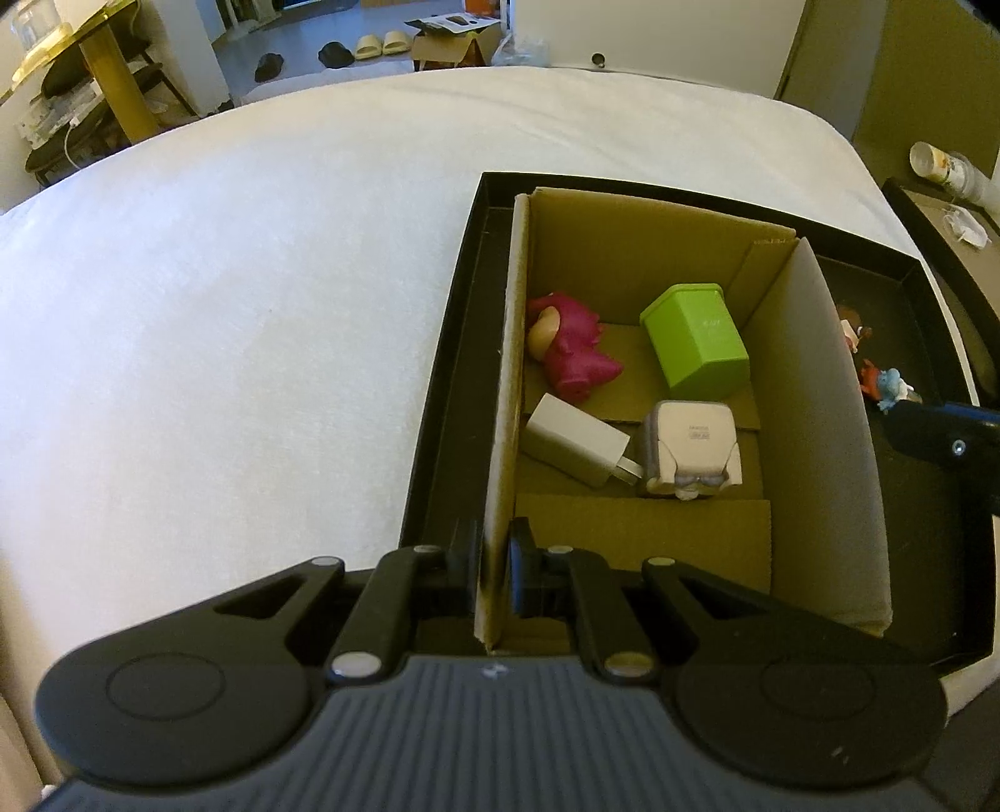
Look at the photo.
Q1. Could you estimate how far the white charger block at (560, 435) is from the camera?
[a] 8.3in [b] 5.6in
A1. a

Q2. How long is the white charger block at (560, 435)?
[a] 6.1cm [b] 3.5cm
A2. a

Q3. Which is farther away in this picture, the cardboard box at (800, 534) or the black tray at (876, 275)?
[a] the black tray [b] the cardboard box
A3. a

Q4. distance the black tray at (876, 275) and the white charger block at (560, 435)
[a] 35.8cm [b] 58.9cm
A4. a

